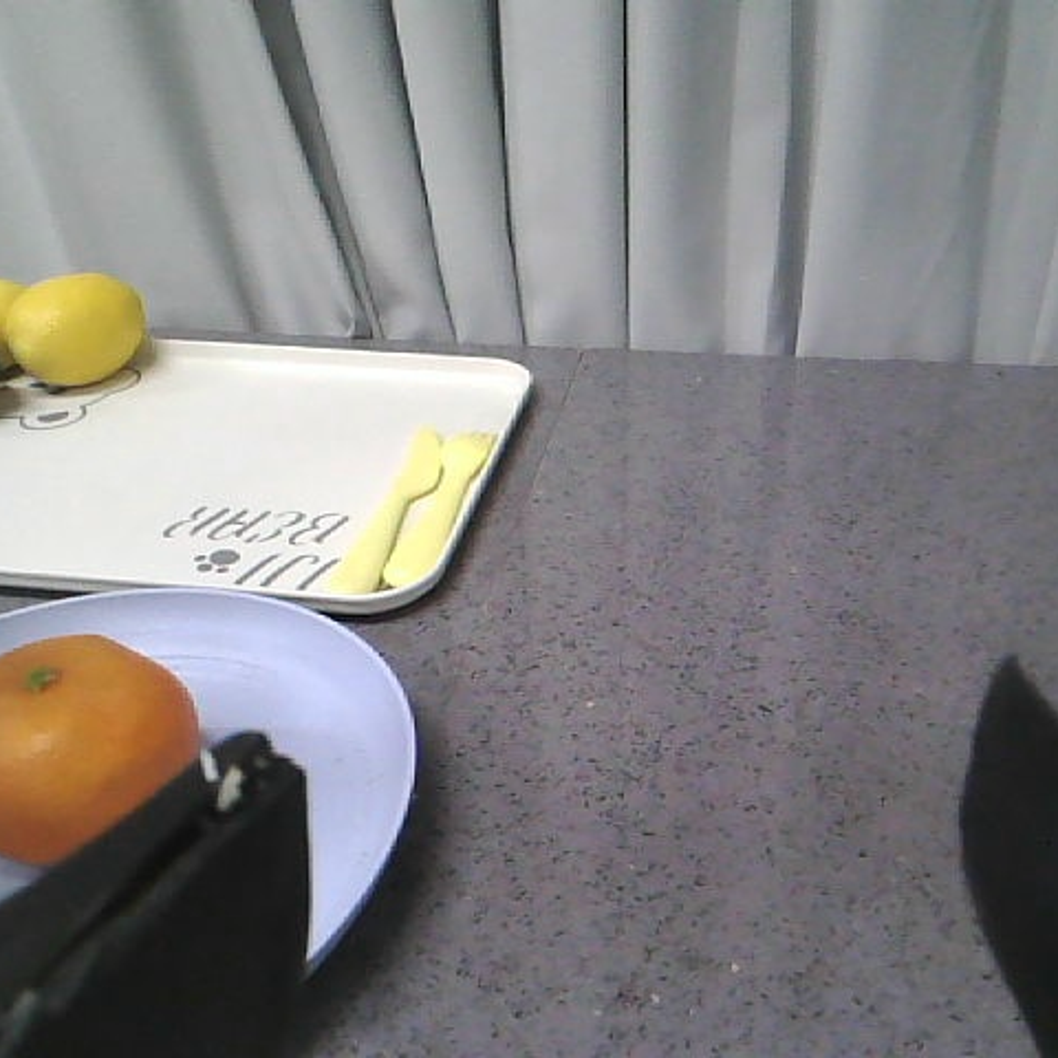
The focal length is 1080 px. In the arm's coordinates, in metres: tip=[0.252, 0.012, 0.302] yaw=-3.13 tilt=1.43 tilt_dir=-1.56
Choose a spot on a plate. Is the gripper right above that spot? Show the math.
Plate: at (267, 666)
Going straight down, the gripper lands: below the picture
Error right in the picture ≈ -0.141 m
Error up in the picture ≈ 0.252 m
Picture right, in the arm's axes = (cos(yaw), sin(yaw)) = (cos(-3.13), sin(-3.13)) = (-1.000, -0.012)
Picture up, in the arm's axes = (-sin(yaw), cos(yaw)) = (0.012, -1.000)
Move = error right * picture right + error up * picture up = -0.141 * (-1.000, -0.012) + 0.252 * (0.012, -1.000) = (0.144, -0.250) m
Goal = tip + move = (0.252, 0.012) + (0.144, -0.250) = (0.396, -0.238) m
Length of the move = sqrt(0.144^2 + (-0.250)^2) = 0.289 m
Lined up (within 0.02 m)? 0.289 >= 0.02, so no
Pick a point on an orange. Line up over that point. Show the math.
Orange: at (67, 728)
Going straight down, the gripper lands: below the picture
Error right in the picture ≈ -0.169 m
Error up in the picture ≈ 0.167 m
Picture right, in the arm's axes = (cos(yaw), sin(yaw)) = (cos(-3.13), sin(-3.13)) = (-1.000, -0.012)
Picture up, in the arm's axes = (-sin(yaw), cos(yaw)) = (0.012, -1.000)
Move = error right * picture right + error up * picture up = -0.169 * (-1.000, -0.012) + 0.167 * (0.012, -1.000) = (0.171, -0.165) m
Goal = tip + move = (0.252, 0.012) + (0.171, -0.165) = (0.423, -0.153) m
Length of the move = sqrt(0.171^2 + (-0.165)^2) = 0.238 m
Lined up before the move (within 0.02 m)? 0.238 >= 0.02, so no
